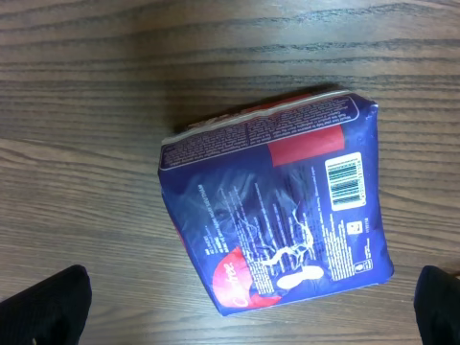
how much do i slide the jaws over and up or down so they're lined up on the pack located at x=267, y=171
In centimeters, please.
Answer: right by 1.2 cm; up by 0.3 cm
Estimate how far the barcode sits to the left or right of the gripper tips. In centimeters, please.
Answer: right by 5.1 cm
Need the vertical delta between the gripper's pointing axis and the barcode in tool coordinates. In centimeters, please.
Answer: up by 0.5 cm
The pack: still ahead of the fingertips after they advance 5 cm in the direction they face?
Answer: yes
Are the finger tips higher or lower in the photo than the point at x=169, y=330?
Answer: higher
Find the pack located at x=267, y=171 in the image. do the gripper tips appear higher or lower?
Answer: lower
